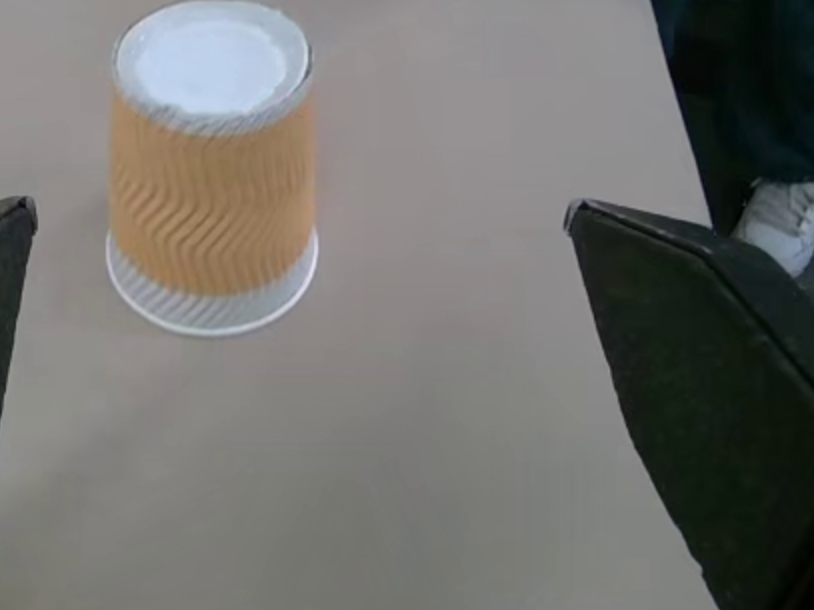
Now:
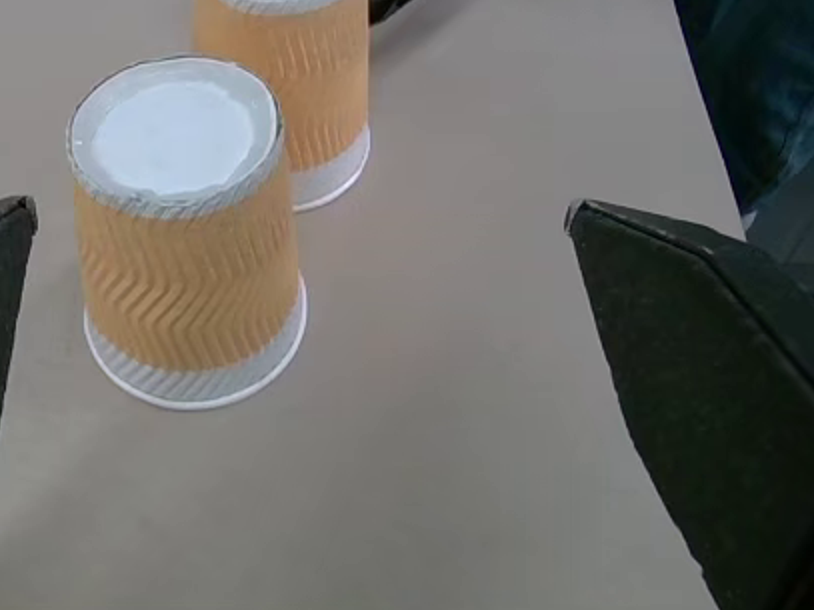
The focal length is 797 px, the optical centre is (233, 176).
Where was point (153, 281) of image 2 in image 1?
[175, 200]
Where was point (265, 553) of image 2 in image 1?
[275, 467]
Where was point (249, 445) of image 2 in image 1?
[257, 371]
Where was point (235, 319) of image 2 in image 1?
[249, 245]
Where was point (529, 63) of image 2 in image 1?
[516, 36]
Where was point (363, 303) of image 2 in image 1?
[364, 246]
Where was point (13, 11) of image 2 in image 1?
out of view
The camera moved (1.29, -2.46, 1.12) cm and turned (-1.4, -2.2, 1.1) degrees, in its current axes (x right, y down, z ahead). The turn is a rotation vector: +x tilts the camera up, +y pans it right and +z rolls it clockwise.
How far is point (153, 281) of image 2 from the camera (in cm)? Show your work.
Match in image 1: (175, 200)
Lens distortion: small
With the camera's turn undone = (175, 200) rotated by (1.4, 2.2, -1.1) degrees = (206, 181)
Shift in y = 181 − 281 = -100 px
Pixels from centre = 181 − 176 = 5 px
Depth = (focal length × move down − pixels from centre × move ahead) / shift = (797 × (-2.46) − 5 × 1.12) / (-100) = (-1960.62 − 5.6) / (-100) = -1966.22 / (-100) = 19.7 cm
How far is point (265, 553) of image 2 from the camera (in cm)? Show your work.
Match in image 1: (275, 467)
Lens distortion: small
With the camera's turn undone = (275, 467) rotated by (1.4, 2.2, -1.1) degrees = (311, 445)
Shift in y = 445 − 553 = -108 px
Pixels from centre = 445 − 176 = 269 px
Depth = (focal length × move down − pixels from centre × move ahead) / shift = (797 × (-2.46) − 269 × 1.12) / (-108) = (-1960.62 − 301.28) / (-108) = -2261.9 / (-108) = 20.9 cm
